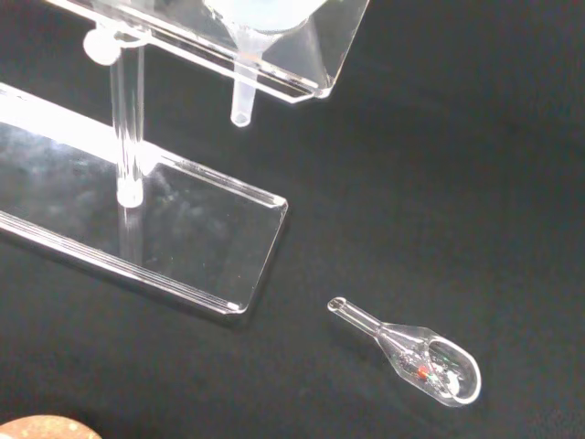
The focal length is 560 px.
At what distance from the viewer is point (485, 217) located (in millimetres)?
446

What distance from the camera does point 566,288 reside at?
0.427 metres

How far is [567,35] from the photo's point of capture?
562 mm

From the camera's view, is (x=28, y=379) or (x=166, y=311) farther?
(x=166, y=311)

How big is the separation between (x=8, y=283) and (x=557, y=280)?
380 millimetres

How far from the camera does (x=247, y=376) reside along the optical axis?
1.097ft

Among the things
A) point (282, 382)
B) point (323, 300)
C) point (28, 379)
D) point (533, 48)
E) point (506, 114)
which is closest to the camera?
point (28, 379)

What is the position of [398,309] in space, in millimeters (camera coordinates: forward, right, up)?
(382, 70, -61)

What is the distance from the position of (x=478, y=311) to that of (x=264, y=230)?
0.161m

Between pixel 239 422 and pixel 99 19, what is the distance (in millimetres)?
223

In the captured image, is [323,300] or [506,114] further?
[506,114]

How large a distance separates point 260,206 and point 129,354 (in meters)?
0.136

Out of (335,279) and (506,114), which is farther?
(506,114)

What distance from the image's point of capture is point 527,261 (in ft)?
1.418

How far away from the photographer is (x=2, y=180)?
364 millimetres

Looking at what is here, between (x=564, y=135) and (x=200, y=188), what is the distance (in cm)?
34.4

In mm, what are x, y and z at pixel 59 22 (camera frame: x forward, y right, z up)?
(448, -187, 158)

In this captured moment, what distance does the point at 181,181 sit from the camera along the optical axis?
15.58 inches

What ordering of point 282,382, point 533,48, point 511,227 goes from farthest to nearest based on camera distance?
point 533,48 → point 511,227 → point 282,382

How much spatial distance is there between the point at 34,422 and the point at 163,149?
0.202 metres

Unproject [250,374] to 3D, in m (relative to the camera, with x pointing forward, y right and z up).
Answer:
(0.336, -0.026, -0.093)

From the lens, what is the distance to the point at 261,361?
0.341 m

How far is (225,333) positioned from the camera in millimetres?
345
